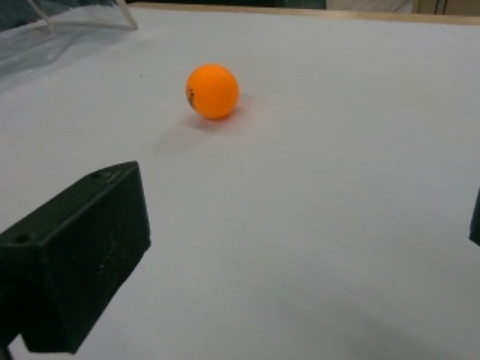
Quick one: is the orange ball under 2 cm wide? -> no
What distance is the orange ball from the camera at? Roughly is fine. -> 24 cm
